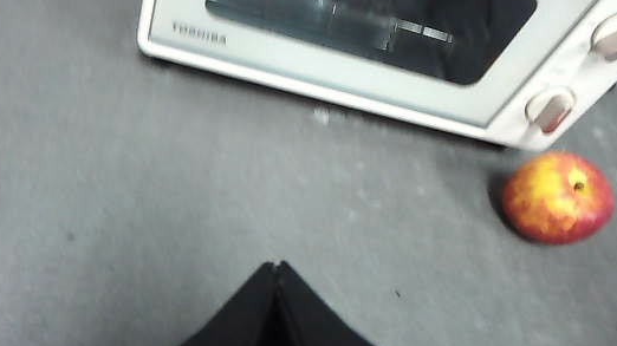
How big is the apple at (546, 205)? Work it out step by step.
True size ≈ 7.9 cm
Opposite edges: (513, 228), (599, 171)
Size in pixels = √((599 - 513)² + (228 - 171)²) = 103 px
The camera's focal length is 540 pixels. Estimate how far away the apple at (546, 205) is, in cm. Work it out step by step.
Distance from the camera = focal length × true size / size in pixels = 540 × 7.9 / 103 = 41.4 cm
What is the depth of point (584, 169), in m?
0.422
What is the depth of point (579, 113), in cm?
44.2
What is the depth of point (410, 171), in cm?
45.9
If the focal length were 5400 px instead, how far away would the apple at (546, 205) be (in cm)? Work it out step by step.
Distance from the camera = focal length × true size / size in pixels = 5400 × 7.9 / 103 = 414.2 cm
